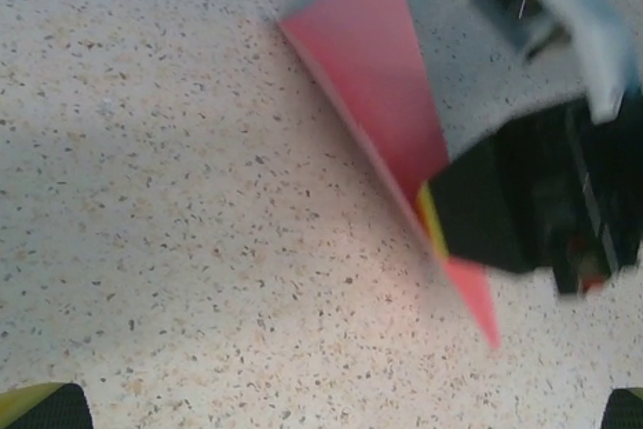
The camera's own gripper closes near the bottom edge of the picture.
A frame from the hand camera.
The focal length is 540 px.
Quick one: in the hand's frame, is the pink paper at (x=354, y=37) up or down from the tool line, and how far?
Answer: Up 24 mm
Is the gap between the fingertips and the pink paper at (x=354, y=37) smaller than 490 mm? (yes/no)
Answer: Yes
